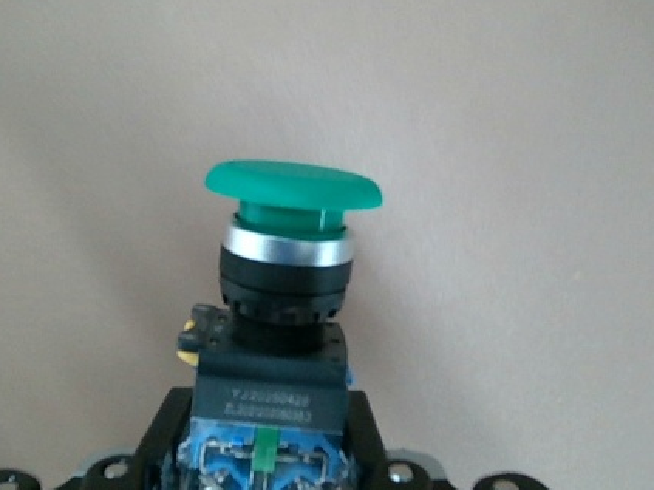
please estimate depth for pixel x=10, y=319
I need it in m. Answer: 0.249 m
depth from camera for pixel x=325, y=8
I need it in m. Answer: 0.242 m
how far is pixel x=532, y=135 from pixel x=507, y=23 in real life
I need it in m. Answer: 0.047 m
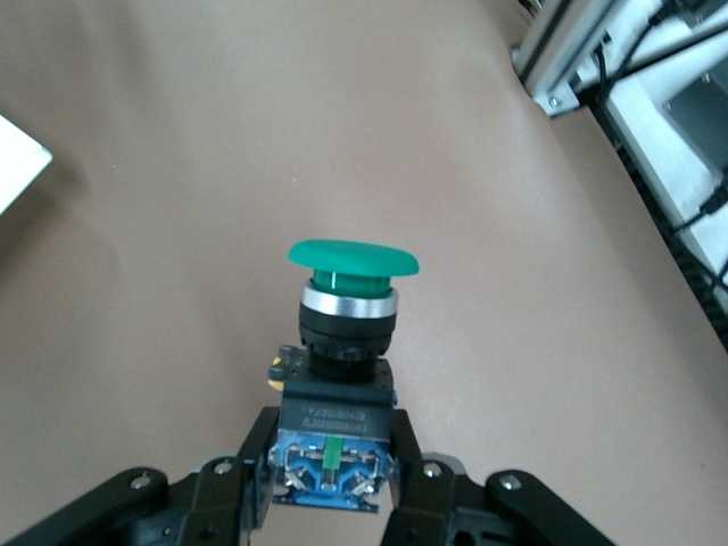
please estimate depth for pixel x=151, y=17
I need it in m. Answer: 0.407 m
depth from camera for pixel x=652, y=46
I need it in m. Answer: 0.383 m
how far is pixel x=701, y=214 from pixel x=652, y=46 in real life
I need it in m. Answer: 0.154 m
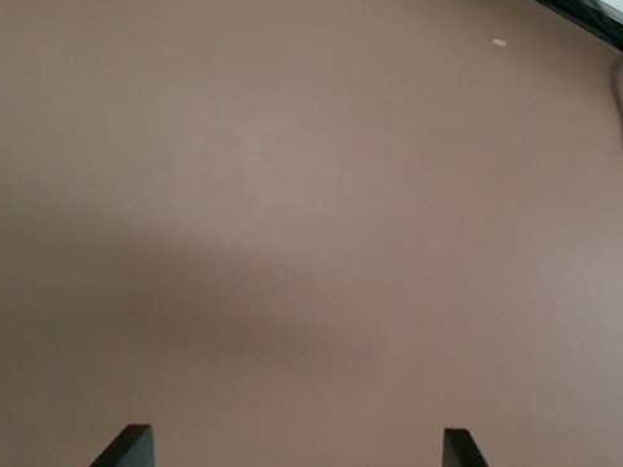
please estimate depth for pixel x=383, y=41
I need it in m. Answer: 0.500 m
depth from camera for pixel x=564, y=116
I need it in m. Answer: 0.548 m
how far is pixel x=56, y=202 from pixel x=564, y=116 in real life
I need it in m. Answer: 0.531 m
